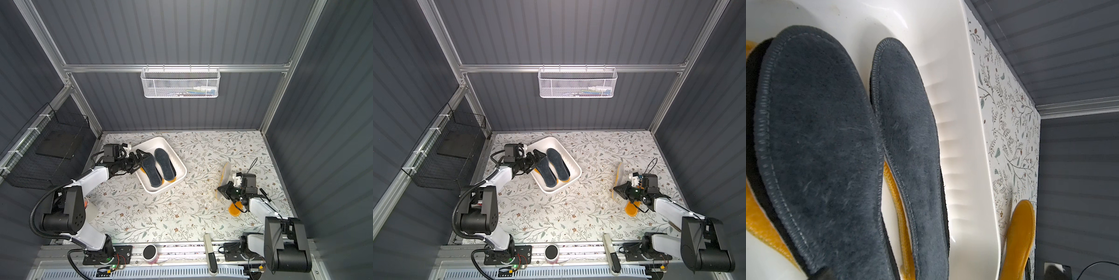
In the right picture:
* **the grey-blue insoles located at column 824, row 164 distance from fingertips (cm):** 10.0
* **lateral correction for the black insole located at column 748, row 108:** left
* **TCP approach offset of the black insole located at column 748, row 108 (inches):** 2.2
